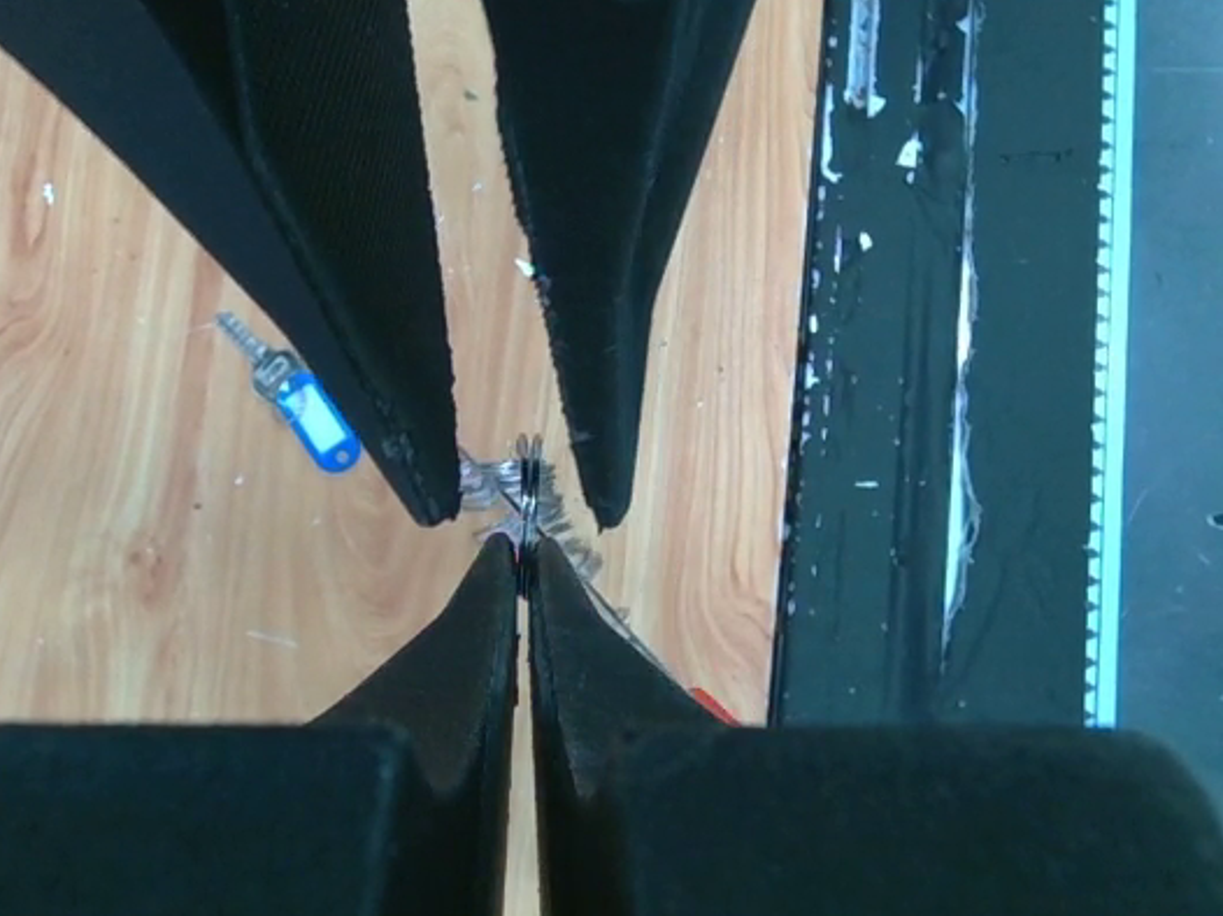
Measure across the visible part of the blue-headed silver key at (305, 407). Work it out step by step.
True size ≈ 9.2 cm
Opposite edges: (225, 312), (352, 464)
Size in the image = √((352 − 225)² + (464 − 312)²) = 198 px
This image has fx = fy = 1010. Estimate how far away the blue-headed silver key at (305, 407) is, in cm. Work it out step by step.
Distance from the camera = focal length × true size / size in the image = 1010 × 9.2 / 198 = 46.9 cm
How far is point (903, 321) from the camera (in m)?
0.42
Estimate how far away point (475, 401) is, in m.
0.44
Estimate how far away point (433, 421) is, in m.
0.13
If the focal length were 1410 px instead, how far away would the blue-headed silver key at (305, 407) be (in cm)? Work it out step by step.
Distance from the camera = focal length × true size / size in the image = 1410 × 9.2 / 198 = 65.5 cm
